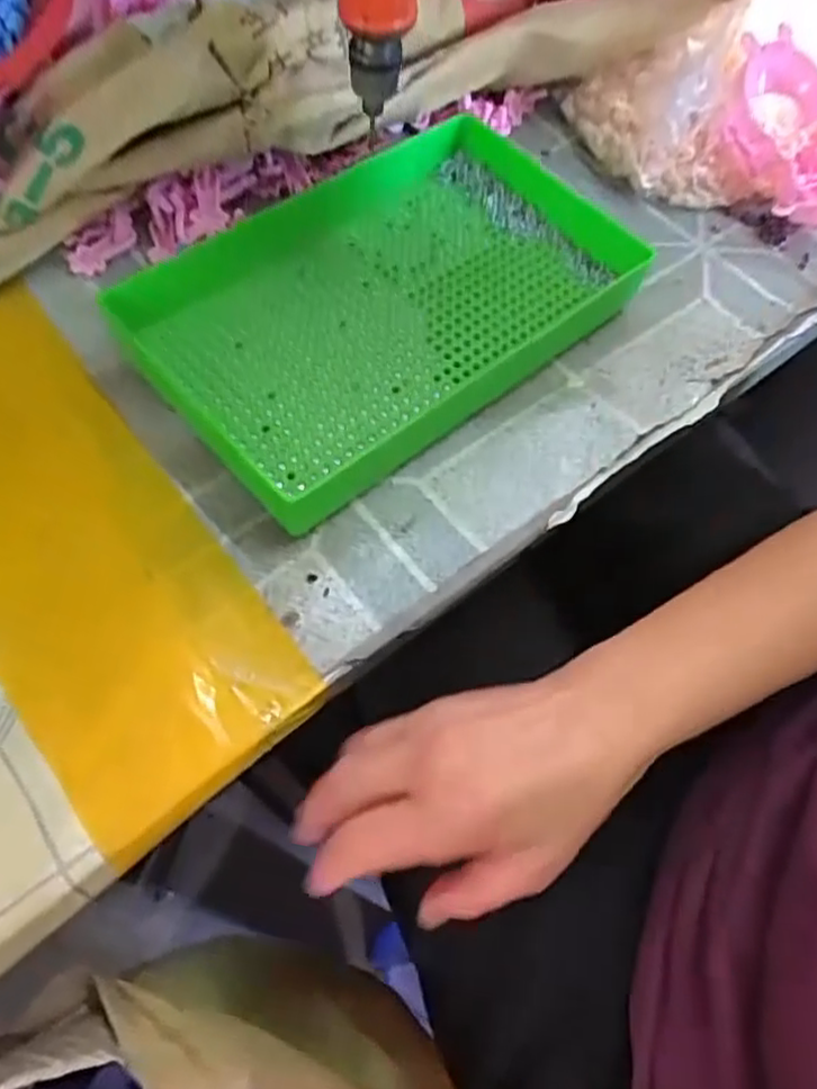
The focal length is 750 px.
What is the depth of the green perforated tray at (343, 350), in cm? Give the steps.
Edges: (190, 423), (550, 172)
Physical size ≈ 22.8 cm
Apparent size = √((550 − 190)² + (423 − 172)²) = 439 px
Distance = focal length × physical size / apparent size = 750 × 22.8 / 439 = 39.0 cm
